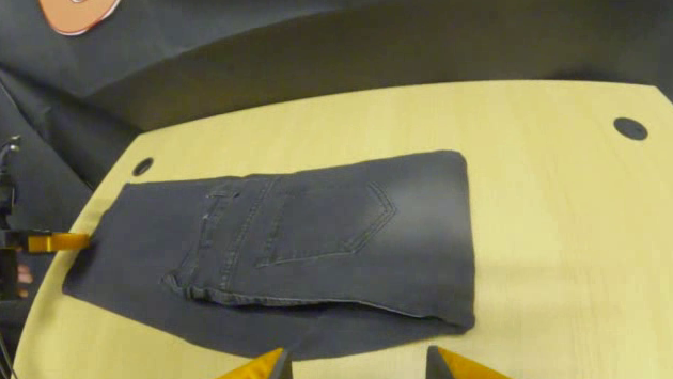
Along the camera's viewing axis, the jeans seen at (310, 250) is 12.3 inches out.
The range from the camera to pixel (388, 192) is 13.7 inches.
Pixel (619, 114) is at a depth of 14.8 inches.
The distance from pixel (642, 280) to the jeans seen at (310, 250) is 12.8 inches.
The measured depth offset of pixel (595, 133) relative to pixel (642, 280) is 5.8 inches.
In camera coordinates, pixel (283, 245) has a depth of 12.8 inches.
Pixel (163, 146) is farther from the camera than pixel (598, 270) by 17.1 inches.
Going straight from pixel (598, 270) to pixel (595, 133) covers 9.3 inches.
